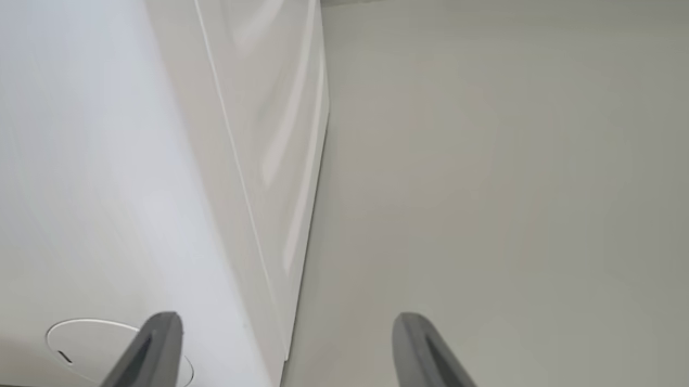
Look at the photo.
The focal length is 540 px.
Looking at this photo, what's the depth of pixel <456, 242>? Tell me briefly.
Pixel <456, 242> has a depth from the camera of 20 in.

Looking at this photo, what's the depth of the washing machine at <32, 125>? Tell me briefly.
The washing machine at <32, 125> has a depth from the camera of 8 in.

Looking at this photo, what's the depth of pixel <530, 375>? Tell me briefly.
Pixel <530, 375> has a depth from the camera of 16 in.

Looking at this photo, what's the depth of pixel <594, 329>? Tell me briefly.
Pixel <594, 329> has a depth from the camera of 17 in.

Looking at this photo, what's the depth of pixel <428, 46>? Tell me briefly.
Pixel <428, 46> has a depth from the camera of 31 in.

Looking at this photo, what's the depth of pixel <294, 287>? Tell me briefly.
Pixel <294, 287> has a depth from the camera of 17 in.

